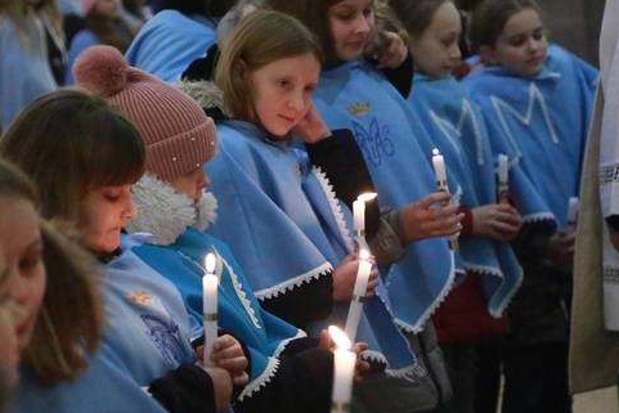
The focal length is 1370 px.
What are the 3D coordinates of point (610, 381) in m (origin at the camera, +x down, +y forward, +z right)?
(0.46, 3.58, 0.79)

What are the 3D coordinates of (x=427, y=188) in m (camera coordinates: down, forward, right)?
(-0.05, 3.64, 0.32)

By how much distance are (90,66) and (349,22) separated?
99cm

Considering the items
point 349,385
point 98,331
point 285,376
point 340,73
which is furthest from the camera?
point 340,73

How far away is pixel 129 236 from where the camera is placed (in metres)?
2.44

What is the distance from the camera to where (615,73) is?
3335 millimetres

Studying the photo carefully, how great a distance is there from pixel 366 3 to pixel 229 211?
823 mm

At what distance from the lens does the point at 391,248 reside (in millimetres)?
3325

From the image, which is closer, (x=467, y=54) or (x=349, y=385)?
(x=349, y=385)

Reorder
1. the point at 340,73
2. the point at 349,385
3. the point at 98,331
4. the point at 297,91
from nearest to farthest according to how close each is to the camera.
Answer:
the point at 349,385, the point at 98,331, the point at 297,91, the point at 340,73

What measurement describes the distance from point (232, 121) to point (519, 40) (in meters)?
1.69

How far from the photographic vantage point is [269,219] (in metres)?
2.94

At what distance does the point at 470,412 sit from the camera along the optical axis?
152 inches

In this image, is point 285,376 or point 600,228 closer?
point 285,376

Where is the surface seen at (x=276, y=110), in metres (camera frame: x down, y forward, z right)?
(-0.22, 3.04, -0.07)

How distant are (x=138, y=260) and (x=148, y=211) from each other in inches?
6.2

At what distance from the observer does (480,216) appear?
156 inches

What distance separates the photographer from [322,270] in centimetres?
294

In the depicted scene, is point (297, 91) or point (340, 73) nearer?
point (297, 91)

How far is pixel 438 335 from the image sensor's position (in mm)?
3894

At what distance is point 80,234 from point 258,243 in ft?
2.86

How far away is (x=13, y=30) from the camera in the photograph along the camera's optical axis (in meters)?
8.69

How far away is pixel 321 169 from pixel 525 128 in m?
1.38
